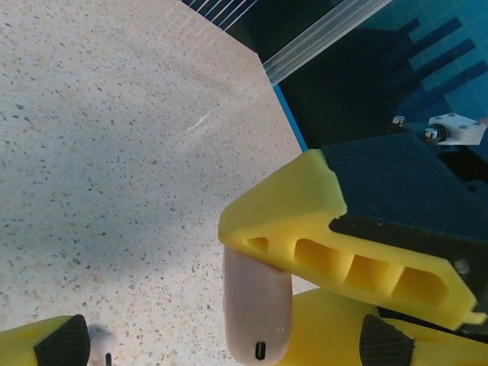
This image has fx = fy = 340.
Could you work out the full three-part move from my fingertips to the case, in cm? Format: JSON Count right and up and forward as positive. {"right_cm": 1, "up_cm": 0, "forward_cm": 1}
